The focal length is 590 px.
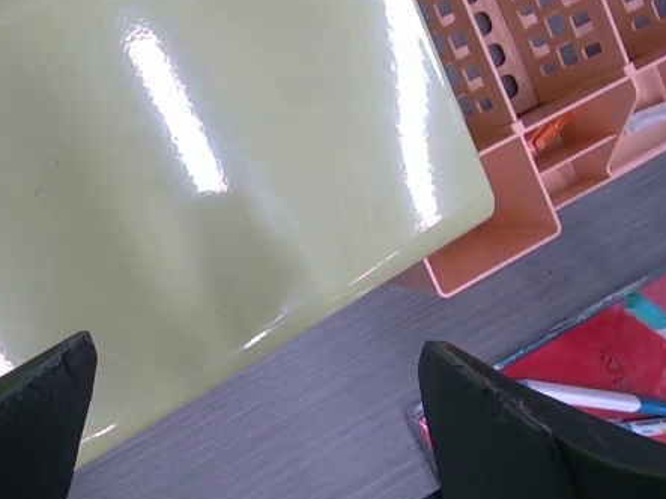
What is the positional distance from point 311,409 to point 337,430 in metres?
0.024

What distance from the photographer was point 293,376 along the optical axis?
1.304 ft

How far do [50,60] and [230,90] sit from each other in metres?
0.056

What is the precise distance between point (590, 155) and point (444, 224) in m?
0.240

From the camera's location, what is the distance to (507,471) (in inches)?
3.94

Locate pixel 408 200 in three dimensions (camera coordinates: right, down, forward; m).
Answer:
(0.027, -0.018, 0.220)

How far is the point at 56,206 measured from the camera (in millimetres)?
178

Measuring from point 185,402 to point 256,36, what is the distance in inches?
4.96

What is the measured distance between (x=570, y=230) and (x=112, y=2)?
37.4cm

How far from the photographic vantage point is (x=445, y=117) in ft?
0.726

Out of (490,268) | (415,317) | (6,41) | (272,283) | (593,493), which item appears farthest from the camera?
(415,317)

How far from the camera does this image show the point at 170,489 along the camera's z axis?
0.375 m

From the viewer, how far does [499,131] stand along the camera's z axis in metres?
0.351

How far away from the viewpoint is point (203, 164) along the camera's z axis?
0.631 feet

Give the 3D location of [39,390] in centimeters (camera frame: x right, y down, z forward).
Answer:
(-5.5, 2.6, 10.5)

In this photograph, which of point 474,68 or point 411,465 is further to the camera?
point 411,465

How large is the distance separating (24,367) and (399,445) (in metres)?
0.347

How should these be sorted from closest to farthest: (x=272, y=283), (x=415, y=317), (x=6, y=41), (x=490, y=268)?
(x=6, y=41), (x=272, y=283), (x=490, y=268), (x=415, y=317)

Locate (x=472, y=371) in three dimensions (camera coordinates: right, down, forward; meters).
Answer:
(0.028, 0.025, 0.120)

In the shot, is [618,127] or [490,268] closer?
[490,268]

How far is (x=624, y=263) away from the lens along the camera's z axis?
0.469 meters

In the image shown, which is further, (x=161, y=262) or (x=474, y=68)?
(x=474, y=68)

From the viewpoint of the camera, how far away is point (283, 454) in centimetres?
39.6
